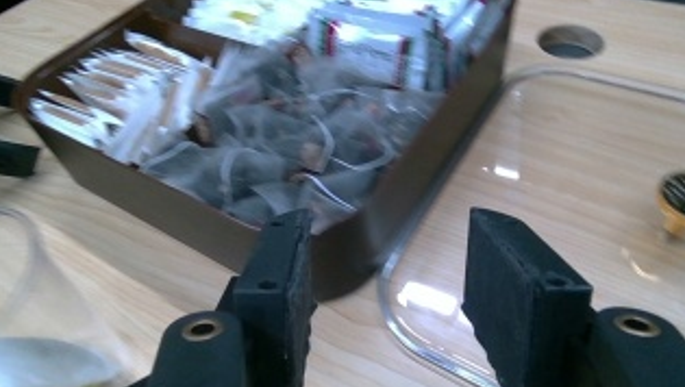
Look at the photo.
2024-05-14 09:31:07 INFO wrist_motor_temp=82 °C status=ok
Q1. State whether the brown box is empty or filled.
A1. The brown box is filled with small bags and packets.

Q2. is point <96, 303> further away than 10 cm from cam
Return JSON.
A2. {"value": true}

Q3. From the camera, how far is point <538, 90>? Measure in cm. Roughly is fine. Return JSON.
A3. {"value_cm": 34}

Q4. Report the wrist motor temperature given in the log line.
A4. The log line gives a wrist motor temperature of 82 °C.

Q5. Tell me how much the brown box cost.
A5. Can't tell from the photo.

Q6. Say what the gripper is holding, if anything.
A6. The gripper isn't holding anything; its jaws are open and empty.

